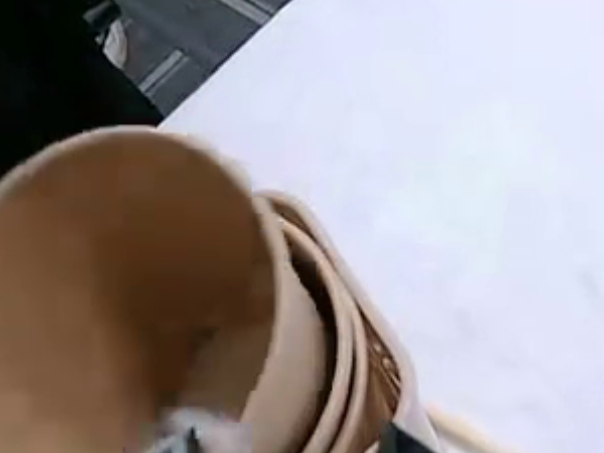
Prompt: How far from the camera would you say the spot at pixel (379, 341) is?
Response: 18.6 cm

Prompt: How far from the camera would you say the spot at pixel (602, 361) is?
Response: 33.3 cm

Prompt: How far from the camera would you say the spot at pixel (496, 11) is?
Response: 43.4 cm

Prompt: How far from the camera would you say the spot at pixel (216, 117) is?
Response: 45.7 cm

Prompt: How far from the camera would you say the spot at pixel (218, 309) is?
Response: 21.8 cm

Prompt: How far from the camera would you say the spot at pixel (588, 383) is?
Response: 33.0 cm

